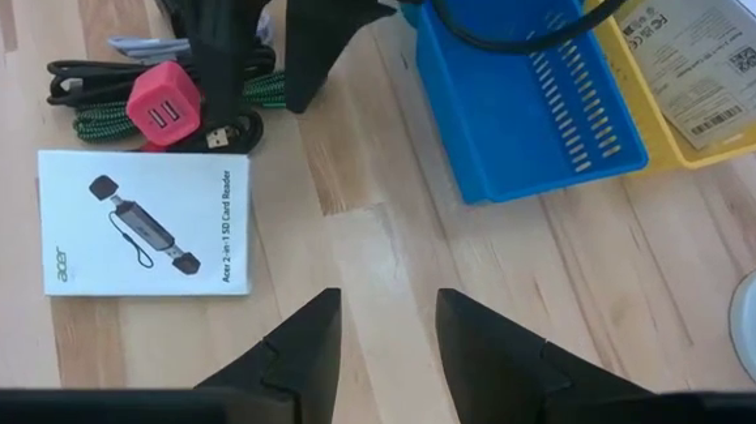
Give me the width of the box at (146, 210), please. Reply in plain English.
Approximately 11.5 centimeters.
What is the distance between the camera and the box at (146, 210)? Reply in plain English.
24.6 centimeters from the camera.
